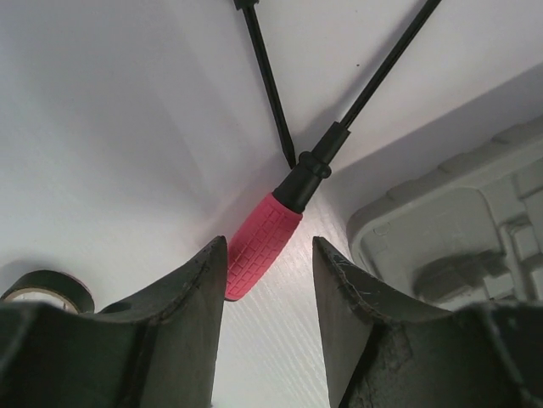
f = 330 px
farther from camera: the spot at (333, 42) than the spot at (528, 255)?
No
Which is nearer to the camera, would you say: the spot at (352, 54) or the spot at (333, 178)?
The spot at (352, 54)
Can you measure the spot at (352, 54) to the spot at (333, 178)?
54 mm
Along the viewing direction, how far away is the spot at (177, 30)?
127 mm
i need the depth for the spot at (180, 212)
160 mm
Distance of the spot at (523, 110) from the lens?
148 mm
